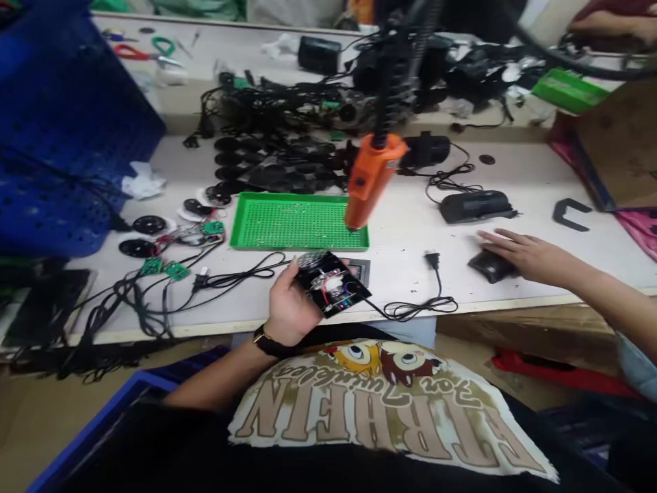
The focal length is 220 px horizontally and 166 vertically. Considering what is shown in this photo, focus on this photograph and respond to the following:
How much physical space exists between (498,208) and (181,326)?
631mm

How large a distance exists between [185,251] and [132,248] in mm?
70

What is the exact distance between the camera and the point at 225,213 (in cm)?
46.0

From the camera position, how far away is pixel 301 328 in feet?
0.950

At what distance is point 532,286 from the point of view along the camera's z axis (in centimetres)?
40.2

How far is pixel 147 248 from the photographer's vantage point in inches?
15.63

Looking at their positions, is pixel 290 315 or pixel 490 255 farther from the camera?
pixel 490 255

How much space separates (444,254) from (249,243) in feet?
1.263

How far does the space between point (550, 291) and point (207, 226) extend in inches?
26.89

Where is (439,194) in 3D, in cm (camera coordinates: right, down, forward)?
(25.8, -16.0, 48.9)

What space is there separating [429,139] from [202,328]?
1.989 feet

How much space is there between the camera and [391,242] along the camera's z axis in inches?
17.28

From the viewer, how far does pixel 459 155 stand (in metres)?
0.528

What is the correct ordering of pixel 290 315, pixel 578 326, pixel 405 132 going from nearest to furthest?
pixel 290 315 < pixel 578 326 < pixel 405 132

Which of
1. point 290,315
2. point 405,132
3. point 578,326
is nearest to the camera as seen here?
point 290,315

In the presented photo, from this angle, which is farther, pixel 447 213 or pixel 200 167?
pixel 200 167

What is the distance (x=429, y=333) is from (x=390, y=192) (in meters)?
0.419

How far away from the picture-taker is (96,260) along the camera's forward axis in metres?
0.417

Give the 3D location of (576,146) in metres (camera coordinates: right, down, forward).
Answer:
(0.644, -0.345, 0.517)

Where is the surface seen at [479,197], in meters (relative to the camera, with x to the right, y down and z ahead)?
(0.289, -0.123, 0.397)

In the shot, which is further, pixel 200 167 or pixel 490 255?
pixel 200 167

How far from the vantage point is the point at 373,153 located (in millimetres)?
155

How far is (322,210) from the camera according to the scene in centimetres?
45.5
